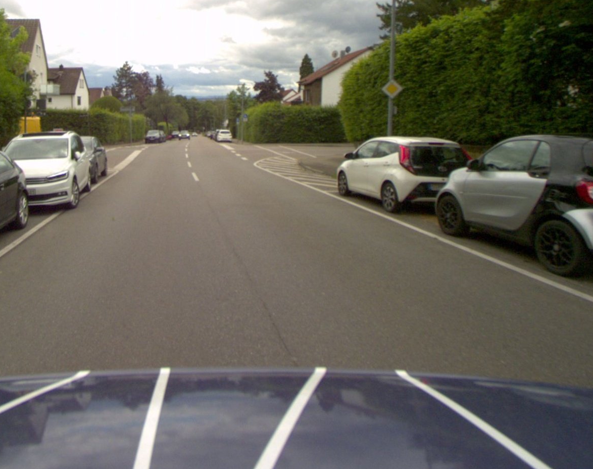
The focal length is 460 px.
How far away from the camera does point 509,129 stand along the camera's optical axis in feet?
42.5

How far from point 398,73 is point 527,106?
16.2 ft

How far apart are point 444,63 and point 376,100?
14.8 feet

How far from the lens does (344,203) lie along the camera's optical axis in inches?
451

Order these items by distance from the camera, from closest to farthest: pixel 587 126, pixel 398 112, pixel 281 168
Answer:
pixel 587 126 → pixel 398 112 → pixel 281 168

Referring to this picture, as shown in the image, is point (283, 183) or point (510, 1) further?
point (283, 183)

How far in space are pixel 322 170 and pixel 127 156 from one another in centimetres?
1239

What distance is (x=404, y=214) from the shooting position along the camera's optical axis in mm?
9727

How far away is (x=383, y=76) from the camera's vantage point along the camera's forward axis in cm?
1812

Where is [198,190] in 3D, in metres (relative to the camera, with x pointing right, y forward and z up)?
(-2.72, 12.67, 1.15)

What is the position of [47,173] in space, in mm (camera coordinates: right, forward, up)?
(-4869, 8207, 1089)

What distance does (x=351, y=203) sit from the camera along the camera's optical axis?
37.6ft

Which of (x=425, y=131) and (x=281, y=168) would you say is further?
(x=281, y=168)

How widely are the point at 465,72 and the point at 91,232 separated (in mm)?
11288

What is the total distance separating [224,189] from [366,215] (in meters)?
4.46

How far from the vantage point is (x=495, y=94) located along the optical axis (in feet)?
42.7

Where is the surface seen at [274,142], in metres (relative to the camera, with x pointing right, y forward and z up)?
(-2.23, 44.33, 8.65)

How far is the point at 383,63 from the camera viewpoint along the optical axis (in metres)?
18.0

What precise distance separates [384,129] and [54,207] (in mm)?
14071

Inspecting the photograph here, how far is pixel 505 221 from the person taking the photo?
6.58 meters

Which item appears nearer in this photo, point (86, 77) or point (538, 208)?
point (538, 208)

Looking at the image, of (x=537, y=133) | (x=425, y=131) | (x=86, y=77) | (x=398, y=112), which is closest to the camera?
(x=537, y=133)

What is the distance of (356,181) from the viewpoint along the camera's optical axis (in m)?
10.9
